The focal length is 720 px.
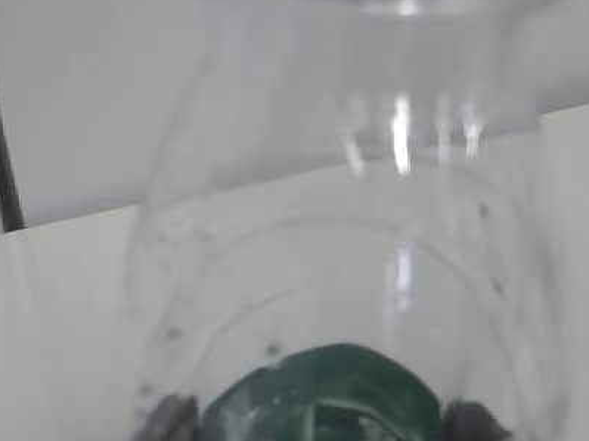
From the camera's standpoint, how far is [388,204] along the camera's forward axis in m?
0.332

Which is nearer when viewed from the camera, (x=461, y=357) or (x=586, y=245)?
(x=461, y=357)

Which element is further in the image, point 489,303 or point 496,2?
point 496,2

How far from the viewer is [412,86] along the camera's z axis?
384 millimetres

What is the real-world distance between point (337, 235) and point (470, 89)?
5.89 inches

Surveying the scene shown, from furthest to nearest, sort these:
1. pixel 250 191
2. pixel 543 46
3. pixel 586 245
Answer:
pixel 543 46, pixel 250 191, pixel 586 245

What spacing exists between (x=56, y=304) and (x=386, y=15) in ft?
0.680

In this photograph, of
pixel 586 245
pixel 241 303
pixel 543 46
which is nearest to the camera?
pixel 241 303

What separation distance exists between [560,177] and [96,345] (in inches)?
9.28

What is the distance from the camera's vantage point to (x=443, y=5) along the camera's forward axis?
0.372 m

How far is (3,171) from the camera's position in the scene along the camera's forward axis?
11.96 inches

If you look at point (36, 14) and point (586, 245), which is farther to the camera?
point (586, 245)

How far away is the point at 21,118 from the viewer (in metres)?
0.296

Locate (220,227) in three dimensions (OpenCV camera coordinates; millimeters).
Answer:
(-31, 3, 309)

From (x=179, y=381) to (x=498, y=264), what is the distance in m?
0.138

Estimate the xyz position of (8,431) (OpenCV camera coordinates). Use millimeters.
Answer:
(-83, 61, 211)

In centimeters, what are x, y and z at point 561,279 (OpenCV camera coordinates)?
(10.5, 2.3, 28.3)

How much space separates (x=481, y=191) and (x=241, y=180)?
0.114 metres

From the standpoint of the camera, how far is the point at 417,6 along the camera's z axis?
36.4 cm

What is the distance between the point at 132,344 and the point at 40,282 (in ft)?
0.167

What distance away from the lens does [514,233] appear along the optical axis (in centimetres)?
31.2

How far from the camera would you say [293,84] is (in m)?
0.349

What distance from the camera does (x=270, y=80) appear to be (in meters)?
0.342
